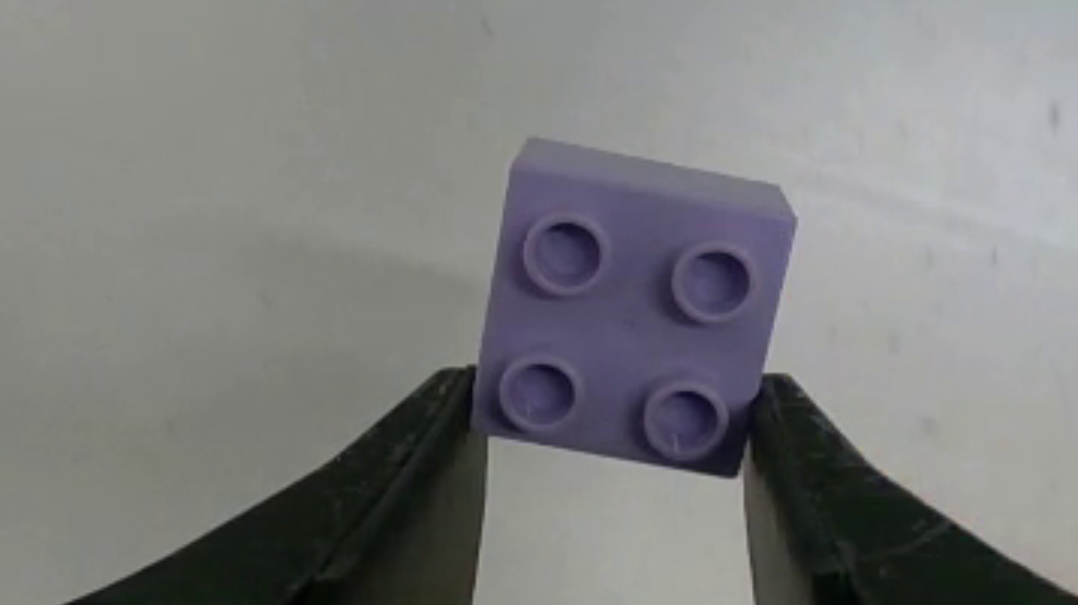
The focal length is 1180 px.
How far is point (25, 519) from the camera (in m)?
0.242
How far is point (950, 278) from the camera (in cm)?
25.7
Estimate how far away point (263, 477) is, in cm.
24.6
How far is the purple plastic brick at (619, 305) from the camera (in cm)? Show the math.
Real size ≈ 3.1 cm
Edge pixels: (495, 282), (770, 335)
Apparent size = √((770 − 495)² + (335 − 282)²) = 280 px
Distance = focal length × real size / apparent size = 1180 × 3.1 / 280 = 13.1 cm
